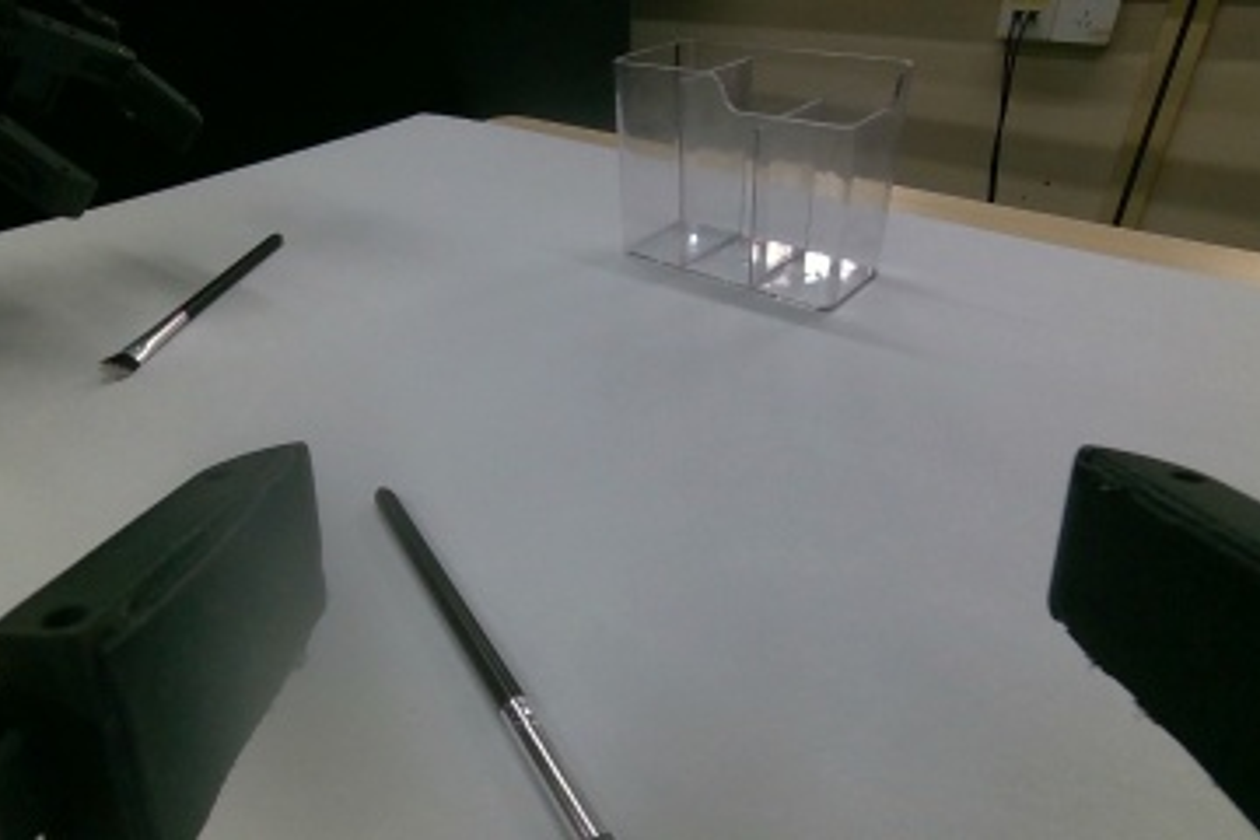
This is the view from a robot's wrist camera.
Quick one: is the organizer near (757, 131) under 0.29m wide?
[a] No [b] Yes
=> b
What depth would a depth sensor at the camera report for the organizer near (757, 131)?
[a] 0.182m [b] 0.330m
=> b
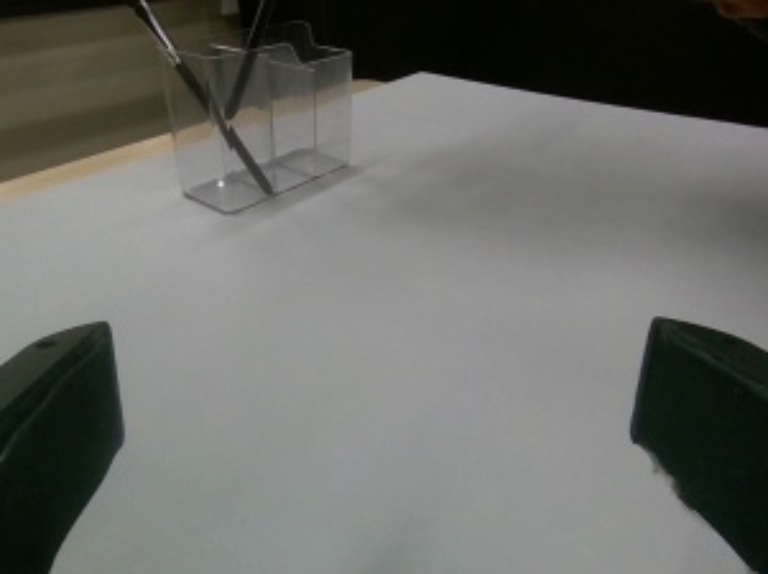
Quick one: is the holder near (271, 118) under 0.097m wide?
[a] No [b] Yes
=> a
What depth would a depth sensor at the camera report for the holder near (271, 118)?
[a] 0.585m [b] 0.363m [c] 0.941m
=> b
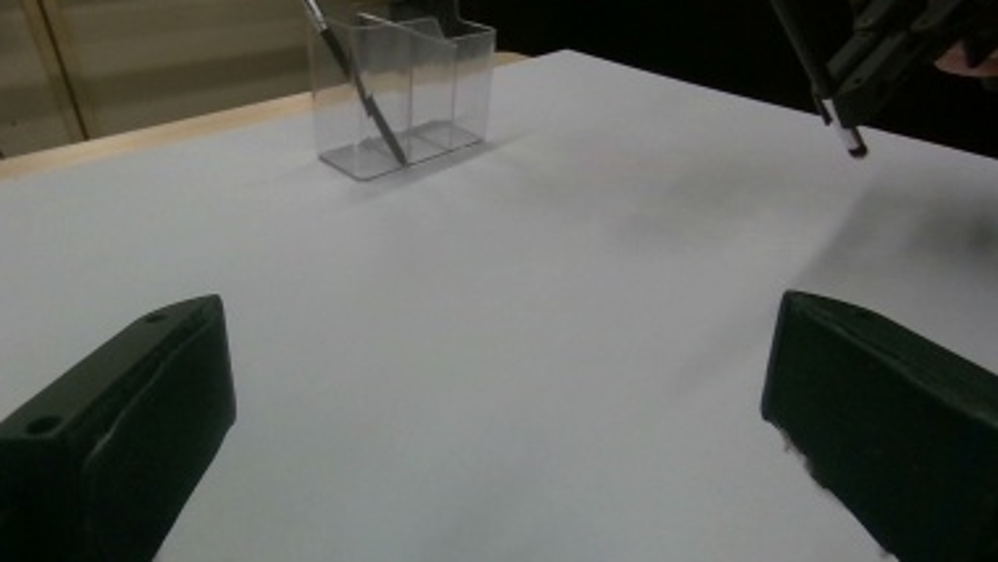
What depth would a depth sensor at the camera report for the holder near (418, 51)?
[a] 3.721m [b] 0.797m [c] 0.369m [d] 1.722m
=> c
